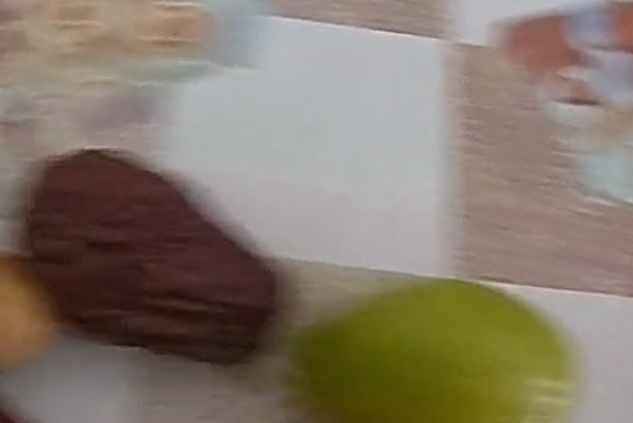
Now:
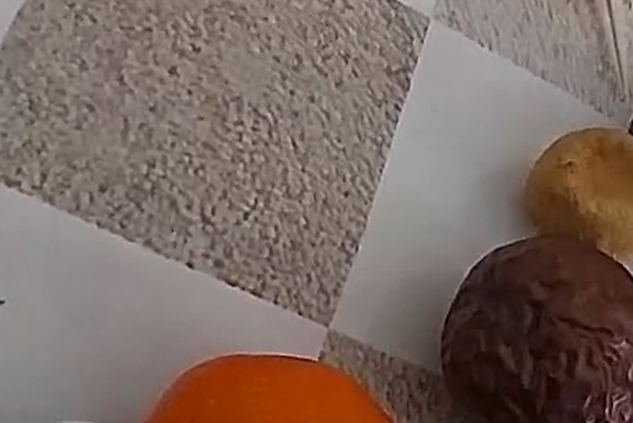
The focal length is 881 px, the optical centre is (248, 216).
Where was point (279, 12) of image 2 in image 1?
out of view
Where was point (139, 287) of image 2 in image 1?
out of view
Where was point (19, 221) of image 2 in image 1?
out of view
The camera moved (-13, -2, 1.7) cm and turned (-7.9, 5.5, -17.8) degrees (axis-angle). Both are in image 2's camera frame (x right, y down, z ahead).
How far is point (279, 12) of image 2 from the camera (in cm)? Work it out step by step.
Match in image 1: out of view, so can't triangulate
Estimated depth ≈ 15.0 cm
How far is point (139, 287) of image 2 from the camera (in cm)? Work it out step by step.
Match in image 1: out of view, so can't triangulate
Estimated depth ≈ 13.5 cm
